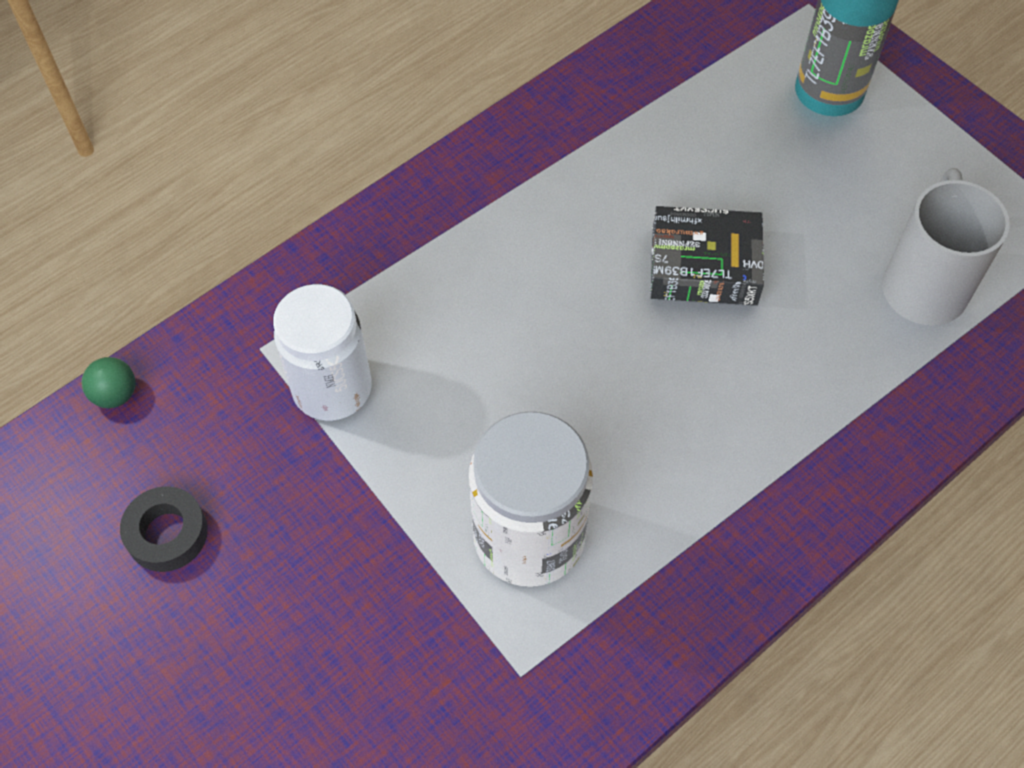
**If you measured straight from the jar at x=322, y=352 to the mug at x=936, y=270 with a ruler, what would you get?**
18.2 inches.

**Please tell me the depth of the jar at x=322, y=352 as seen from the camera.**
35.4 inches.

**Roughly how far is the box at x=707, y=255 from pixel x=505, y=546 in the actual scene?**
12.3 inches.

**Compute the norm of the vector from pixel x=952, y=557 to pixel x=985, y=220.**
40.2 inches.

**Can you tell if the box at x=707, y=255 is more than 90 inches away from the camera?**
No.

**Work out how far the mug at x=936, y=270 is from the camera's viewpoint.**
38.2 inches.

